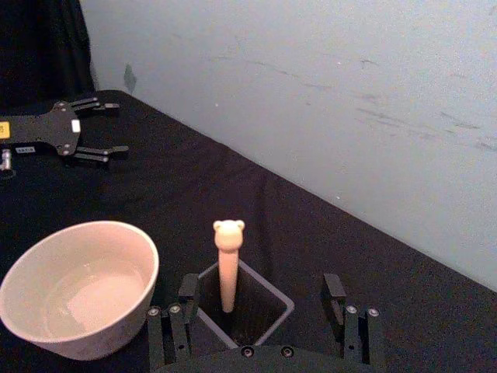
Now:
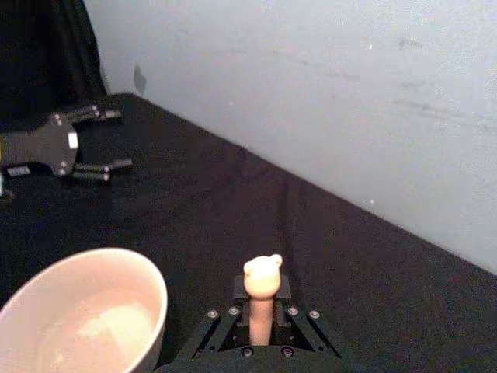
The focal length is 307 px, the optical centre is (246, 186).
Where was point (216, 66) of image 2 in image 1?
[205, 70]
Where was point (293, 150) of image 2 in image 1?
[272, 149]
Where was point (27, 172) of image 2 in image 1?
[33, 151]
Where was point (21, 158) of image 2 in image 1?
[28, 138]
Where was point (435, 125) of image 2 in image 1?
[389, 131]
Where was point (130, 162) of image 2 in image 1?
[127, 148]
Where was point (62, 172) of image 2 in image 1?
[66, 152]
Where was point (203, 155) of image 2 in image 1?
[190, 150]
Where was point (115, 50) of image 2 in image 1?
[107, 49]
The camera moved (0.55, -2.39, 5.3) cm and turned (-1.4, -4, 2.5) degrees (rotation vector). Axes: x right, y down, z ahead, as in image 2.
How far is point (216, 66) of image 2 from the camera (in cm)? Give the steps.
Same point in image 1: (205, 70)
Lens distortion: small
With the camera's turn undone = (205, 70) rotated by (1.4, 4, -2.5) degrees = (221, 64)
Parallax in x = 221 - 216 = 5 px, too small to triangulate
Estimated depth ≈ 54.2 cm
